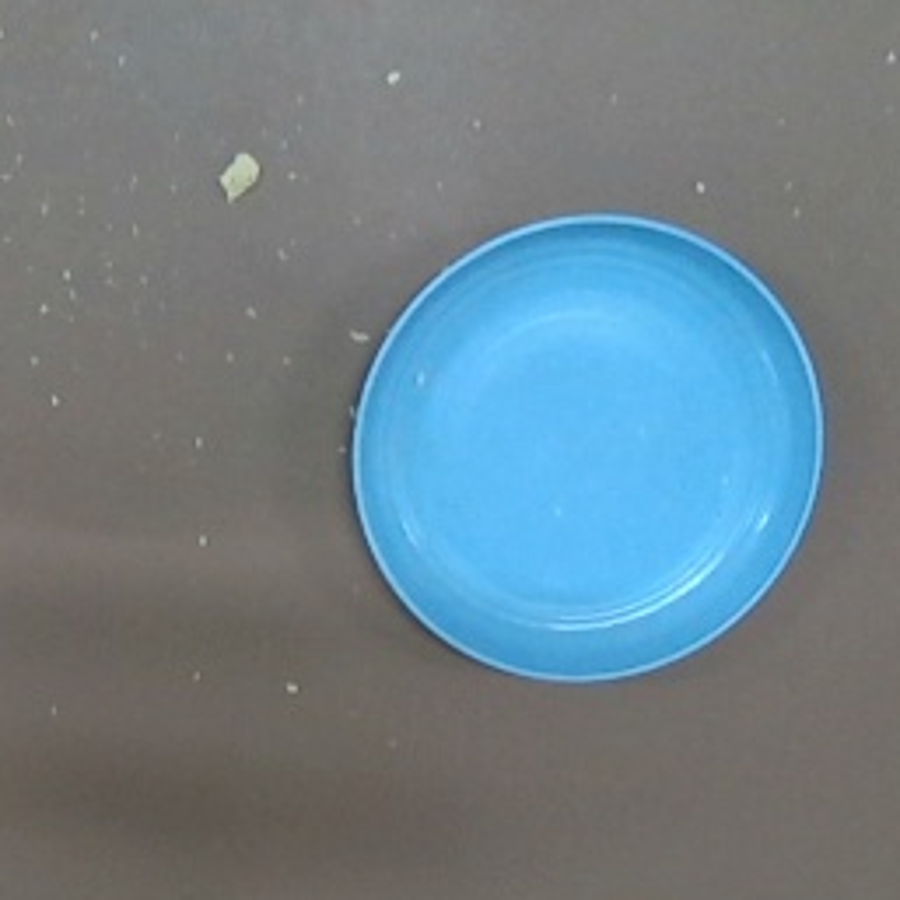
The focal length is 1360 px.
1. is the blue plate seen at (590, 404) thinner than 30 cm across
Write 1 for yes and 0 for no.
1
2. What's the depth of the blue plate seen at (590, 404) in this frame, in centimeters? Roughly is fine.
59
